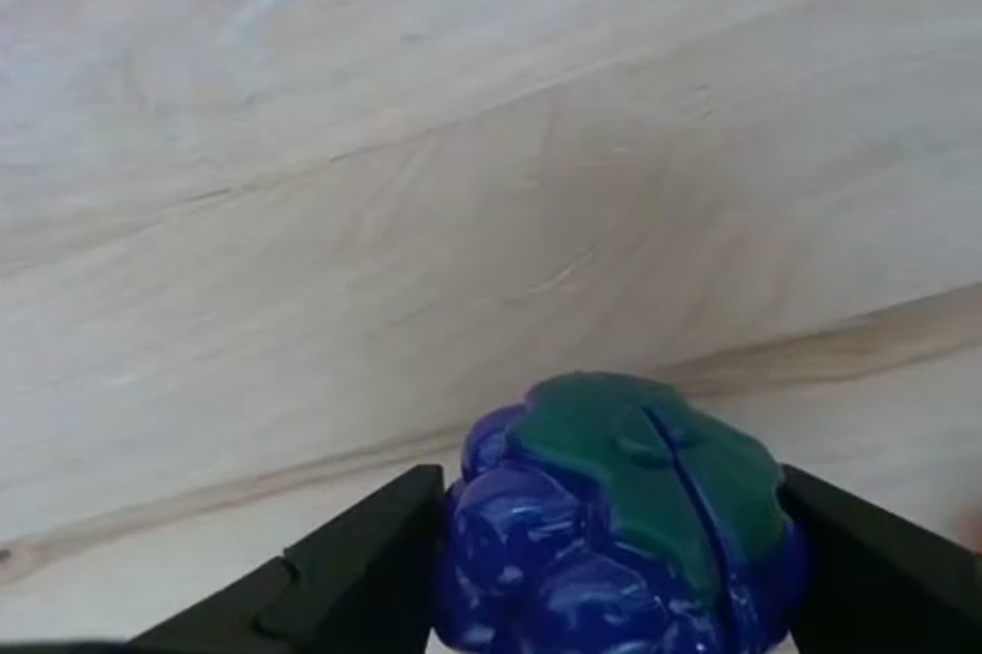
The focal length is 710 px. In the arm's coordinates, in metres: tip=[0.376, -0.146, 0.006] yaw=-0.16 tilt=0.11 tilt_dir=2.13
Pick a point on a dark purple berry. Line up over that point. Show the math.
Dark purple berry: at (616, 559)
Going straight down, the gripper lands at: (610, 501)
Error right in the image ≈ 0.000 m
Error up in the image ≈ 0.008 m, ignoring height (the point only appears below the landing spot because of the viewpoint)
Image right, in the arm's axes = (cos(yaw), sin(yaw)) = (cos(-0.16), sin(-0.16)) = (0.987, -0.159)
Image up, in the arm's axes = (-sin(yaw), cos(yaw)) = (0.159, 0.987)
Move = error right * image right + error up * image up = 0.000 * (0.987, -0.159) + 0.008 * (0.159, 0.987) = (0.001, 0.008) m
Goal = tip + move = (0.376, -0.146) + (0.001, 0.008) = (0.377, -0.138) m
Length of the move = sqrt(0.001^2 + 0.008^2) = 0.008 m
Lined up before the move (within 0.02 m)? 0.008 < 0.02, so yes
